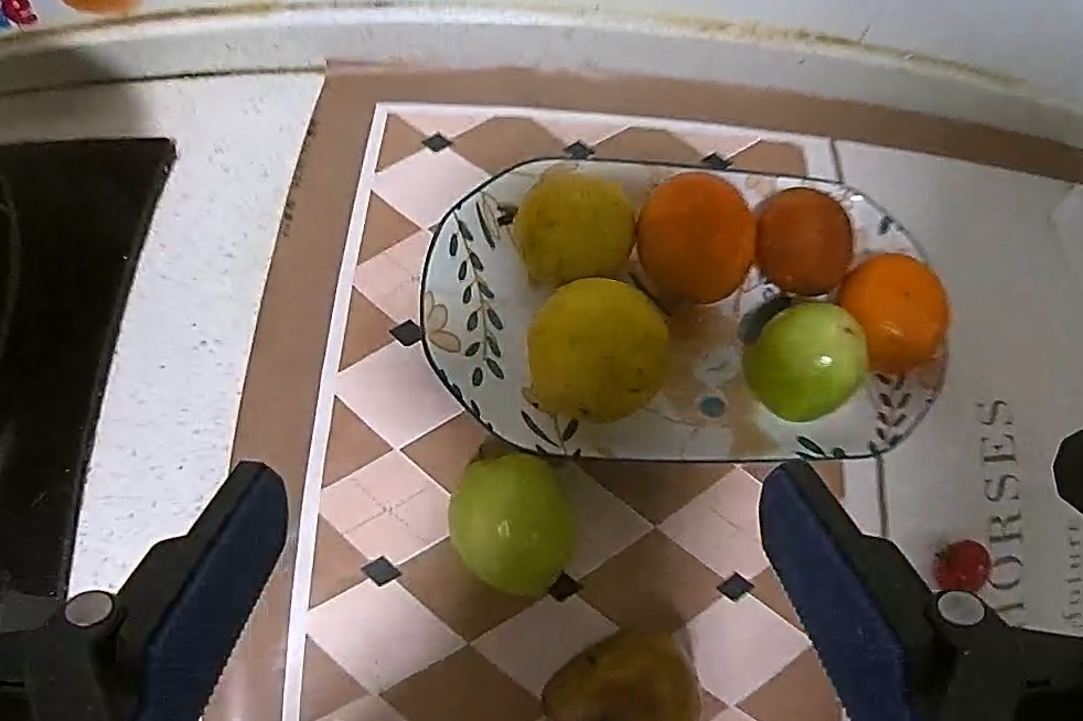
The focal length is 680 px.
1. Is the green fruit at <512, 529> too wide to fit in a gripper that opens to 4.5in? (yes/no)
no
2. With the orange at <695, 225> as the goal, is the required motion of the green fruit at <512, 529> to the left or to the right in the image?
right
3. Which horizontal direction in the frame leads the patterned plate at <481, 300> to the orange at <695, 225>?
right
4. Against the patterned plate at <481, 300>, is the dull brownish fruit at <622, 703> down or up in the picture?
down
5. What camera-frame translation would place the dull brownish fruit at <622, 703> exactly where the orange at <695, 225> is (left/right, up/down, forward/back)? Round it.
2in to the right, 7in up, 3in forward
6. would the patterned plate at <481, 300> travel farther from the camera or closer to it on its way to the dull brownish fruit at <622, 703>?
closer
